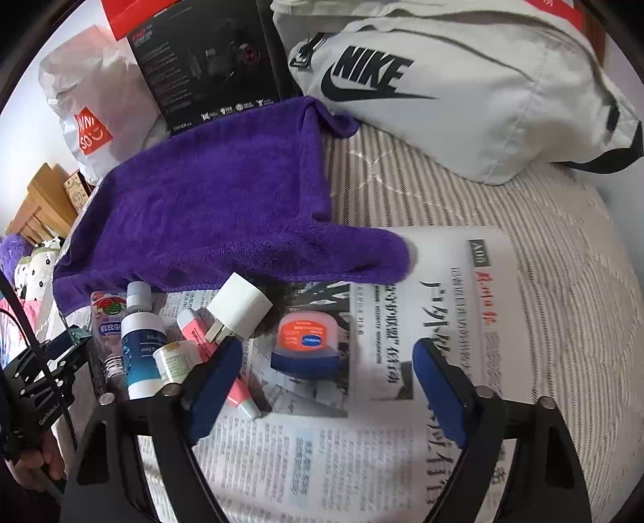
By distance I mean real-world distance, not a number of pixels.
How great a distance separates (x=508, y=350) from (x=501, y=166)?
6.10 inches

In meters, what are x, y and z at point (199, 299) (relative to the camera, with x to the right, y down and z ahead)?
(-0.094, 0.019, 0.165)

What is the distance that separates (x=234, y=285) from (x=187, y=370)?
5.6 centimetres

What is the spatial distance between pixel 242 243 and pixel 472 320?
0.142 metres

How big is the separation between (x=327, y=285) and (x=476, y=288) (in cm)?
9.6

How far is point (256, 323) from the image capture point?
0.474 ft

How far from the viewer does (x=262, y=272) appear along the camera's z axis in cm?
14.8

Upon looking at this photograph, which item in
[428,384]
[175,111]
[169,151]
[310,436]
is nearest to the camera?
[428,384]

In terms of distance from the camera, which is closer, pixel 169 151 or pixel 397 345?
pixel 397 345

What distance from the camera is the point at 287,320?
0.433ft

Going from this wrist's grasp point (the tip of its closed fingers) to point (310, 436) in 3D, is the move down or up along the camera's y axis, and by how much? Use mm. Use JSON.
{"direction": "down", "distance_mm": 52}

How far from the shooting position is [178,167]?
256mm

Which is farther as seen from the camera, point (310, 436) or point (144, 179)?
point (144, 179)

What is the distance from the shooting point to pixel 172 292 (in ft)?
0.561

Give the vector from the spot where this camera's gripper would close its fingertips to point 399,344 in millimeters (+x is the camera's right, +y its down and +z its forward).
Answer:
(40, 4, 4)

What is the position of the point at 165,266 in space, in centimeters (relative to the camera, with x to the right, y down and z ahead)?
(-10.9, -0.5, 14.1)

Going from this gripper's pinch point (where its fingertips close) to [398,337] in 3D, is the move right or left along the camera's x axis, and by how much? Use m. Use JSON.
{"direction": "right", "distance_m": 0.040}

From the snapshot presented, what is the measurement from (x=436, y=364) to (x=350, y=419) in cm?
6.3

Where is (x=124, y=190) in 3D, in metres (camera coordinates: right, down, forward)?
(-0.298, -0.123, 0.258)

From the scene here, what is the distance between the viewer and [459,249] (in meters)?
0.147

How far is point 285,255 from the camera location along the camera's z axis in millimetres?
136

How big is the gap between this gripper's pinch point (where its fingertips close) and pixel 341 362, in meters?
0.016

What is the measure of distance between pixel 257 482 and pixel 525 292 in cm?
21.3

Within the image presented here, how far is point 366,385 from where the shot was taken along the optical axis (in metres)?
0.125

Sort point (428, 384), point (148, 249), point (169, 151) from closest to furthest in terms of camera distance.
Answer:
point (428, 384) → point (148, 249) → point (169, 151)

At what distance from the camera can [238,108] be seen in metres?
0.300

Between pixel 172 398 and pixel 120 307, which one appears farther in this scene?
pixel 120 307
